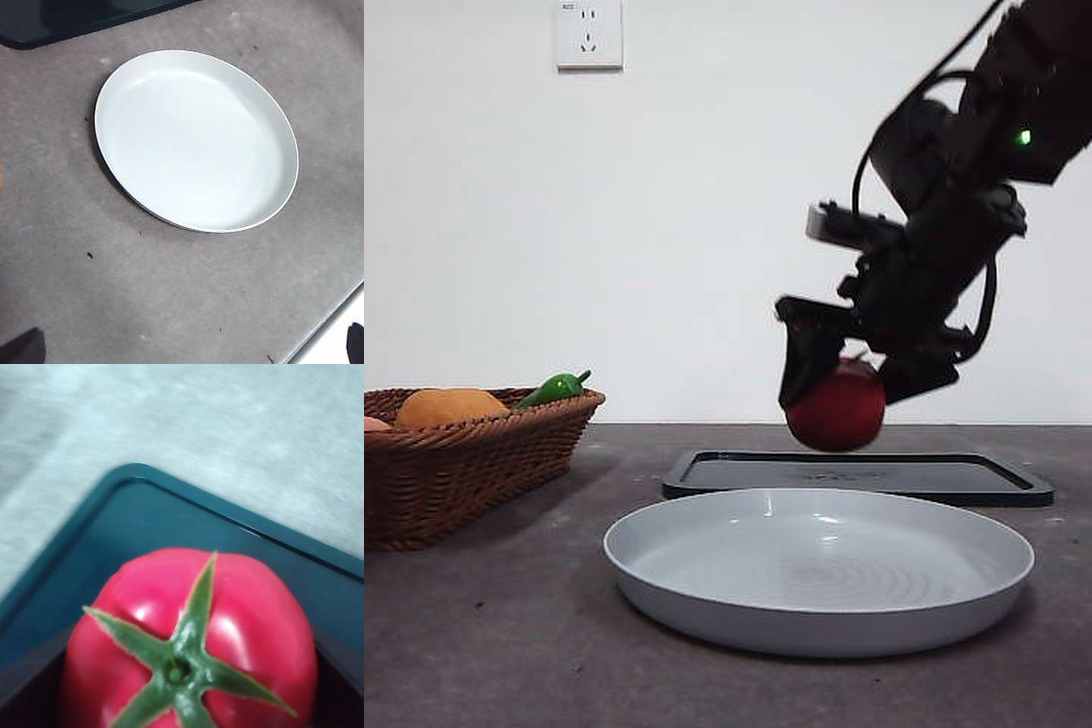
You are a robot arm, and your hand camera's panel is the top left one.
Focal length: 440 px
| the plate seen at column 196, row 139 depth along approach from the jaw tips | 11.7 in |
